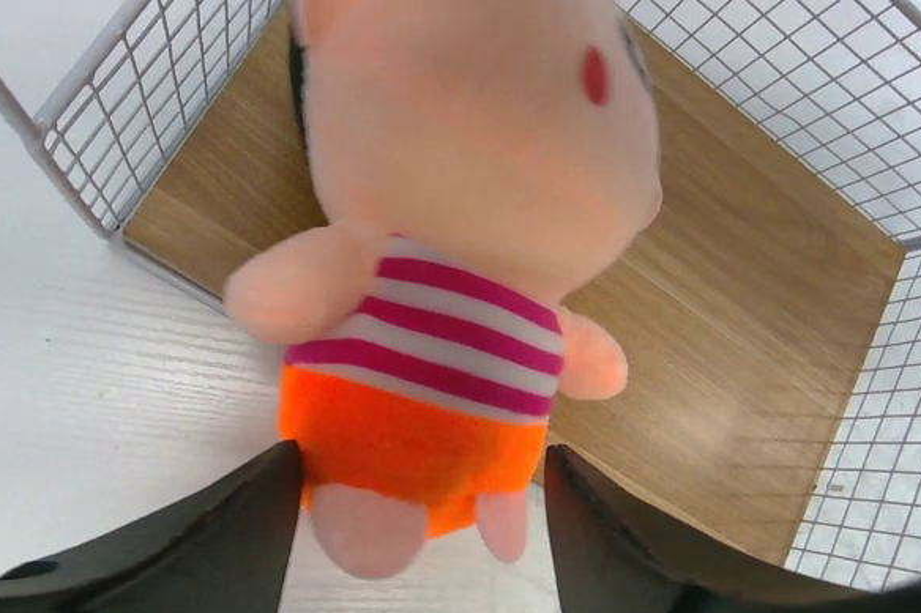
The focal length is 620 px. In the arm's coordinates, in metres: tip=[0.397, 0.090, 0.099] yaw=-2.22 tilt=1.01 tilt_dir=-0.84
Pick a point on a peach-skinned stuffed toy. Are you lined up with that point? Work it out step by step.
Peach-skinned stuffed toy: at (483, 130)
Spot straight below the gripper: (425, 456)
Error right in the picture ≈ 0.006 m
Error up in the picture ≈ 0.072 m
Picture right, in the arm's axes = (cos(yaw), sin(yaw)) = (cos(-2.22), sin(-2.22)) = (-0.605, -0.797)
Picture up, in the arm's axes = (-sin(yaw), cos(yaw)) = (0.797, -0.605)
Move = error right × picture right + error up × picture up = 0.006 × (-0.605, -0.797) + 0.072 × (0.797, -0.605) = (0.054, -0.048) m
Goal = tip + move = (0.397, 0.090) + (0.054, -0.048) = (0.451, 0.042) m
Length of the move = √(0.054² + (-0.048)²) = 0.072 m
Lined up (within 0.02 m)? 0.072 ≥ 0.02, so no
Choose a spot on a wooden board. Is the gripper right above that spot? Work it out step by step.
Wooden board: at (742, 308)
Spot straight below the gripper: (425, 456)
Error right in the picture ≈ 0.157 m
Error up in the picture ≈ 0.063 m
Picture right, in the arm's axes = (cos(yaw), sin(yaw)) = (cos(-2.22), sin(-2.22)) = (-0.605, -0.797)
Picture up, in the arm's axes = (-sin(yaw), cos(yaw)) = (0.797, -0.605)
Move = error right × picture right + error up × picture up = 0.157 × (-0.605, -0.797) + 0.063 × (0.797, -0.605) = (-0.045, -0.163) m
Goal = tip + move = (0.397, 0.090) + (-0.045, -0.163) = (0.352, -0.073) m
Length of the move = √((-0.045)² + (-0.163)²) = 0.169 m
Lined up (within 0.02 m)? 0.169 ≥ 0.02, so no
